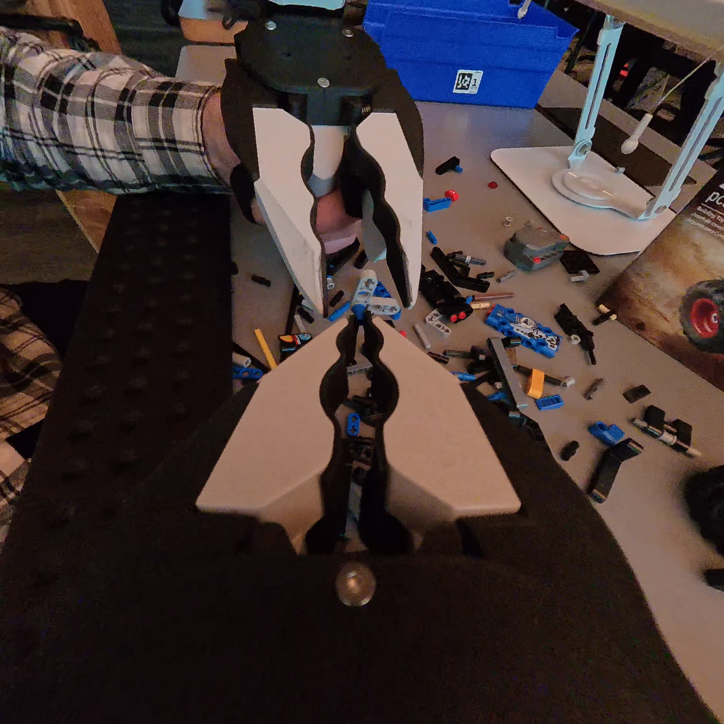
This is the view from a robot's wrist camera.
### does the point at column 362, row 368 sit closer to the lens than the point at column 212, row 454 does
no

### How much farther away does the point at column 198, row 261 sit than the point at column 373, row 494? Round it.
about 0.06 meters

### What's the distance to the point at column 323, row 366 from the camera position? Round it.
about 0.10 meters

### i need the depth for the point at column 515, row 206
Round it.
about 0.38 meters

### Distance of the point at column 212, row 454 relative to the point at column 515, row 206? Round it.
about 0.42 meters

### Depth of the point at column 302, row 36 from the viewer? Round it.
about 0.16 meters

